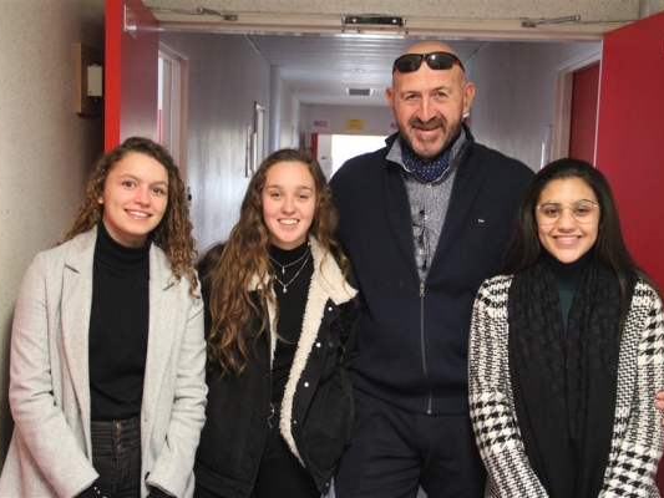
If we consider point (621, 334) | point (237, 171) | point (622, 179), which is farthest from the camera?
point (237, 171)

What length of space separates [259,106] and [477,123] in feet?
8.32

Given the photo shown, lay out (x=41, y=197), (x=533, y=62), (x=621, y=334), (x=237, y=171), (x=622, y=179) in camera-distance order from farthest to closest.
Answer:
1. (x=237, y=171)
2. (x=533, y=62)
3. (x=622, y=179)
4. (x=41, y=197)
5. (x=621, y=334)

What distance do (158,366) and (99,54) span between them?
150 cm

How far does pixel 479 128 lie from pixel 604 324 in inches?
265

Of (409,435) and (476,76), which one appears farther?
(476,76)

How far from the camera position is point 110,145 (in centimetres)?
244

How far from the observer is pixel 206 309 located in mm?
1910

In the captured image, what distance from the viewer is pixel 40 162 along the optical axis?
2.20 metres

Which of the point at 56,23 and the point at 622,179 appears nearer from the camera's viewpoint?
the point at 56,23

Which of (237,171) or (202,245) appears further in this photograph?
(237,171)

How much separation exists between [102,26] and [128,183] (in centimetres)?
132

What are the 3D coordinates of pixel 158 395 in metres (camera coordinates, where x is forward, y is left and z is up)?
(1.73, 0.42, -0.36)

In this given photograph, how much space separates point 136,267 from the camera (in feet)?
5.88

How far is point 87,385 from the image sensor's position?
1677 mm

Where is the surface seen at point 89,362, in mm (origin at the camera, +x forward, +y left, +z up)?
(1696, 577, -271)

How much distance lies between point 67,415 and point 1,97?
872mm

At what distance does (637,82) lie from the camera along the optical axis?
2.87 m

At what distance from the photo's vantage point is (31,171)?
6.98 ft

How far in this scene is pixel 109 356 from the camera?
5.63 feet

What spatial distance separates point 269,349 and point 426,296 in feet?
1.45

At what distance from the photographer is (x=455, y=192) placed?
1976 mm

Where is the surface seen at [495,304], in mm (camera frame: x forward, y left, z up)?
(1759, -403, -137)
